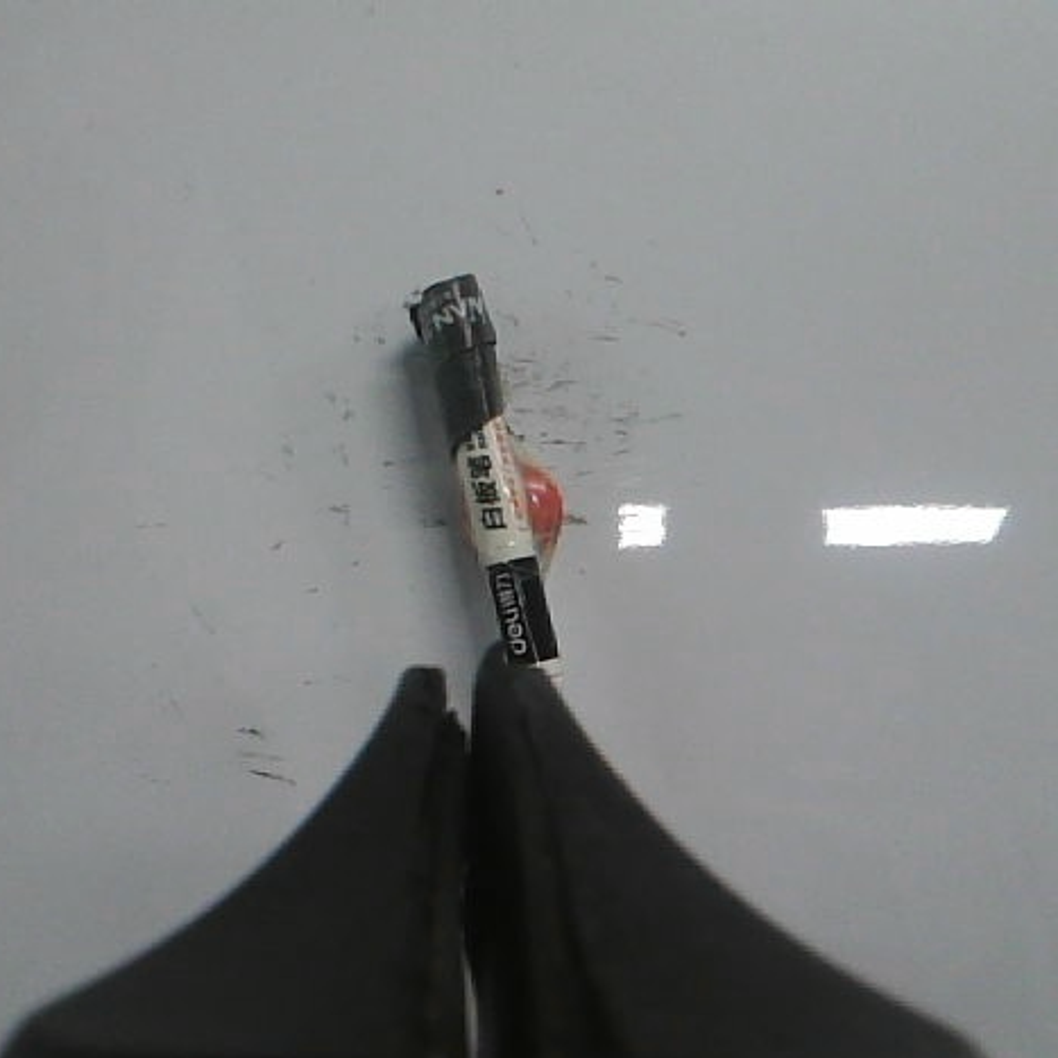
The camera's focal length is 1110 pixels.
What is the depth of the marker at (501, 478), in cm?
30.3
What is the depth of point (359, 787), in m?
0.096
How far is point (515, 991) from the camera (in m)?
0.083
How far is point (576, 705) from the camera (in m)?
0.314
